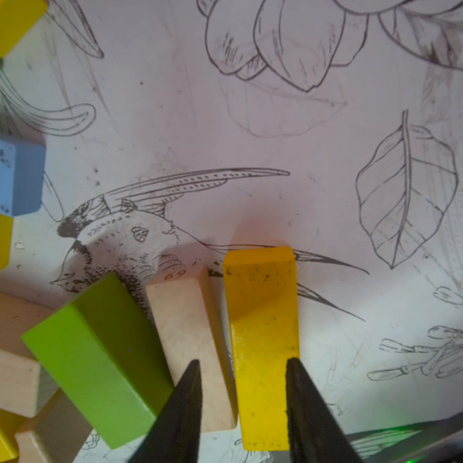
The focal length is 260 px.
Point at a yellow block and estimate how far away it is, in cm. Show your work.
Position in the image: (259, 271)
Opposite edges: (232, 352), (298, 347)
Size in the image = √((298 − 232)² + (352 − 347)²) = 66 px
Physical size ≈ 2.8 cm
Depth = focal length × physical size ÷ size in the image = 260 × 2.8 ÷ 66 = 11.0 cm
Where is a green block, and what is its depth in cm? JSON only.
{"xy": [94, 343], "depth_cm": 10.2}
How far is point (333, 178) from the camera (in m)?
0.110
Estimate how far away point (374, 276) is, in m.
0.118
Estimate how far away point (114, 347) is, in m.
0.106
